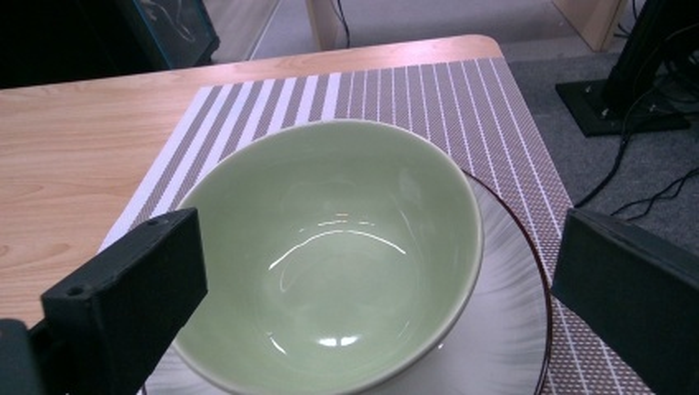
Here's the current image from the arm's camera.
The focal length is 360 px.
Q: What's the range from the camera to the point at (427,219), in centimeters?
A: 16.6 centimeters
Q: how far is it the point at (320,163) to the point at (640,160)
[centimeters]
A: 123.7 centimeters
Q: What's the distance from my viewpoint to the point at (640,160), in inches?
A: 41.3 inches
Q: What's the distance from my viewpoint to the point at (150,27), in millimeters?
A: 1361 millimeters
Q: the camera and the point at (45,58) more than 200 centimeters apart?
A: no
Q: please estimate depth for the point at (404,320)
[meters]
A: 0.167 meters
